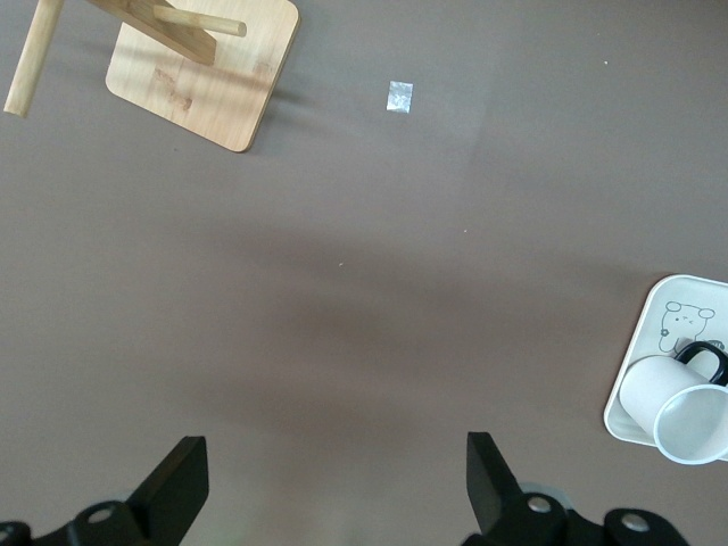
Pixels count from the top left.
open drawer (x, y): Can't see any open drawer.
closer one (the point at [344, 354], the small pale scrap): The small pale scrap.
